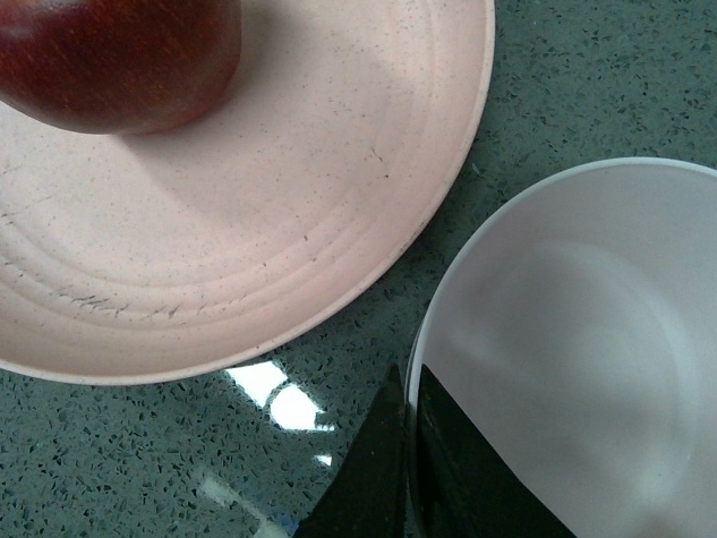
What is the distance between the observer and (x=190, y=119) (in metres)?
0.157

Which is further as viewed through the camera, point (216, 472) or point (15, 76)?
point (216, 472)

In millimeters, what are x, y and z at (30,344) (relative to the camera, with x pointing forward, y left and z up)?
(138, 102, -23)

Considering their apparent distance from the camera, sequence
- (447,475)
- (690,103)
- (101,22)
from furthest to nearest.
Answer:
(690,103) > (101,22) > (447,475)

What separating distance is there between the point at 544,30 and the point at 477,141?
54 mm

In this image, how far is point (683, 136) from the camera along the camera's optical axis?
16.5 centimetres

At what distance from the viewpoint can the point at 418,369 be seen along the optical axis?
95 mm

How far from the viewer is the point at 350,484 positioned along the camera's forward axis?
0.217 feet

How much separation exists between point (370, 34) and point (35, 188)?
0.454 ft

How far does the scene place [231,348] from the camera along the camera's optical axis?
133 millimetres

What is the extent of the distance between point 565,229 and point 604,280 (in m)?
0.026

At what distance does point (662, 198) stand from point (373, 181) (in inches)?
3.38

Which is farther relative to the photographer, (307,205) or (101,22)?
(307,205)

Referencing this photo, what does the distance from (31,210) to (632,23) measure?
23.8 centimetres

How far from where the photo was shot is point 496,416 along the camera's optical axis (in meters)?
0.141

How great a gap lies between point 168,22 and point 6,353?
106mm

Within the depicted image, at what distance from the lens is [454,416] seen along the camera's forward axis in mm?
82

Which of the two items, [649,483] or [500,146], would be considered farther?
[500,146]

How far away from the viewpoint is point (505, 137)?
168mm

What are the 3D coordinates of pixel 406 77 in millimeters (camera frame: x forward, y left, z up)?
(167, -18, 71)

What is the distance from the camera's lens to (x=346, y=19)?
0.175 metres

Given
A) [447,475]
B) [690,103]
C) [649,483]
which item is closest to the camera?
[447,475]

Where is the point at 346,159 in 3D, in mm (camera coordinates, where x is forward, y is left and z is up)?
(164, 4, 40)
